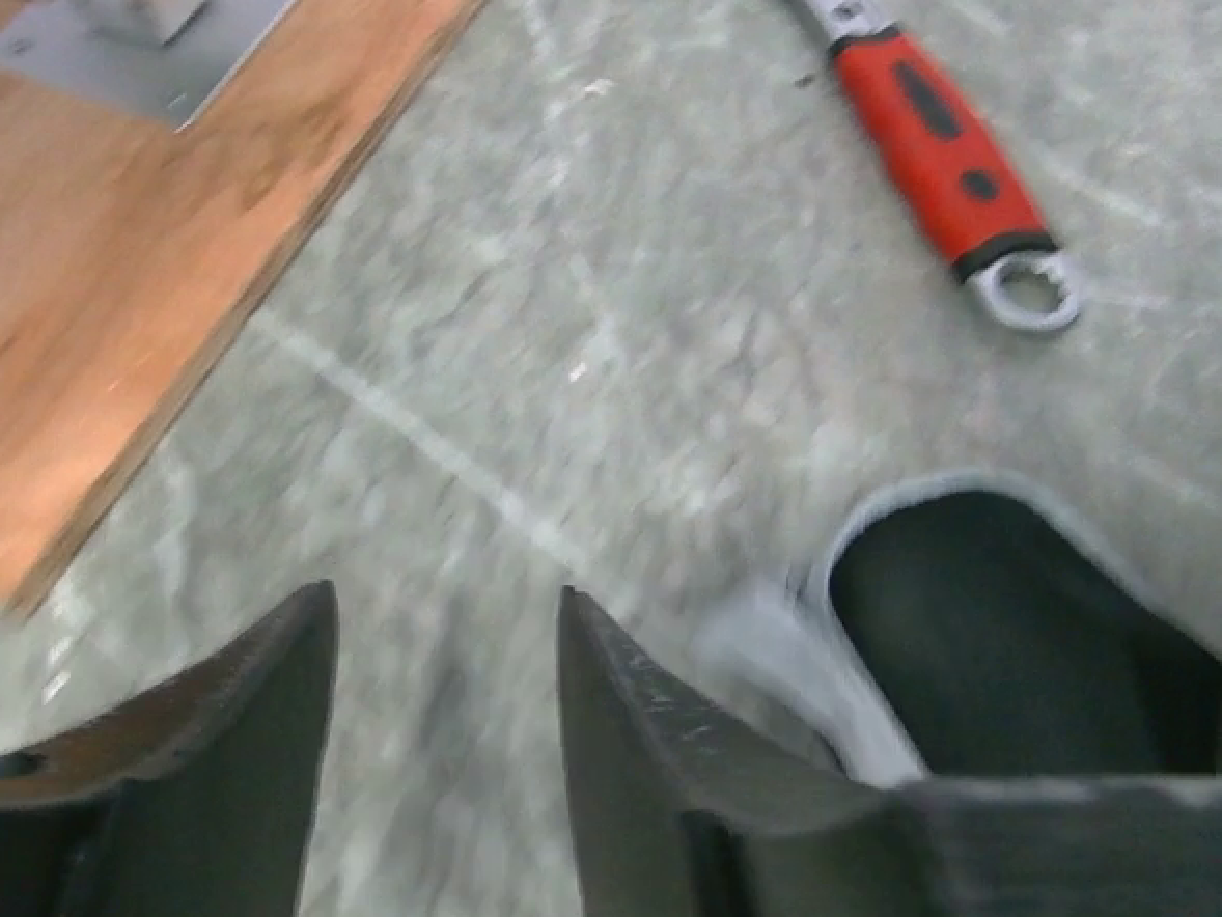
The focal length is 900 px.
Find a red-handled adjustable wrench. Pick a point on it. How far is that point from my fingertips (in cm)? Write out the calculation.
Where the fingertips would meet: pixel (446, 609), depth ≈ 14.9 cm
Red-handled adjustable wrench: pixel (953, 175), depth ≈ 29.0 cm
Ahead = object depth − fingertip depth = 29.0 − 14.9 = 14.1 cm
Right of the fingertips ≈ 15.9 cm
Down from the fingertips ≈ -12.4 cm
Total distance = √(ahead² + right² + down²) = √(14.1² + 15.9² + (-12.4)²) = 24.6 cm
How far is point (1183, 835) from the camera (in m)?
0.032
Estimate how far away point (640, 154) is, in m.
0.322
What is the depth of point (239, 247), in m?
0.299
